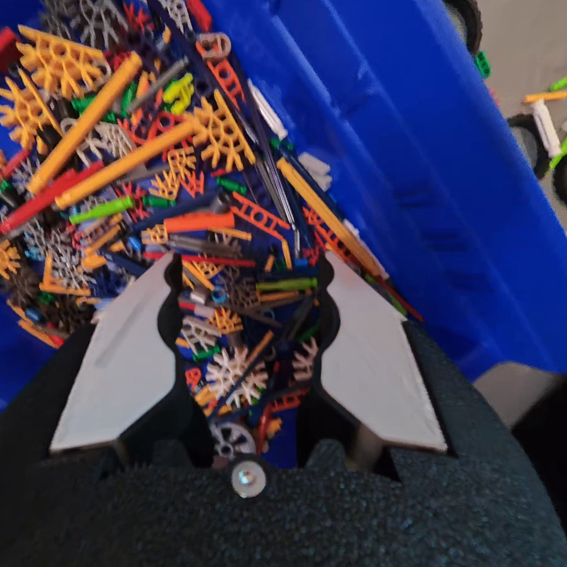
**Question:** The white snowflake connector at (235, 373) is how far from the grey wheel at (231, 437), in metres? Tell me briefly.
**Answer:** From the grey wheel at (231, 437) to the white snowflake connector at (235, 373) it is 0.042 m.

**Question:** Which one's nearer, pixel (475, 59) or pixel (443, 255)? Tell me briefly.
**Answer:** Of pixel (475, 59) and pixel (443, 255), the lower depth value goes to pixel (443, 255).

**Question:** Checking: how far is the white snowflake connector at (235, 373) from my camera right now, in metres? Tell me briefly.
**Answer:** In camera coordinates, the white snowflake connector at (235, 373) has a depth of 0.183 m.

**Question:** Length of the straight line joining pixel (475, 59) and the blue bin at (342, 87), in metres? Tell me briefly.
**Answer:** The estimated distance from the blue bin at (342, 87) to pixel (475, 59) is 0.121 m.

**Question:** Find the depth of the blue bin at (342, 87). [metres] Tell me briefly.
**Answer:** In camera coordinates, the blue bin at (342, 87) has a depth of 0.117 m.

